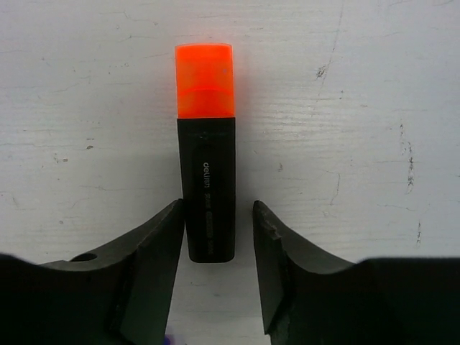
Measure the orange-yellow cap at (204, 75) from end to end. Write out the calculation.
Physical span: about 2.9 cm
Edge pixels: (203, 44), (206, 117)
Span in the image = sqrt((206 - 203)^2 + (117 - 44)^2) = 73 px
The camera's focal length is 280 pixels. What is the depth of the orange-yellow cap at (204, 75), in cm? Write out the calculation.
Depth = focal length * physical span / span in the image = 280 * 2.9 / 73 = 11.1 cm
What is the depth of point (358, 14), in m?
0.132
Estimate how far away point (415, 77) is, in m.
0.137
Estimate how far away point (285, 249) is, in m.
0.086
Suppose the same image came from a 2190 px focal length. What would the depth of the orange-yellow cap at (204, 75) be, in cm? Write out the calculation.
Depth = focal length * physical span / span in the image = 2190 * 2.9 / 73 = 87.0 cm
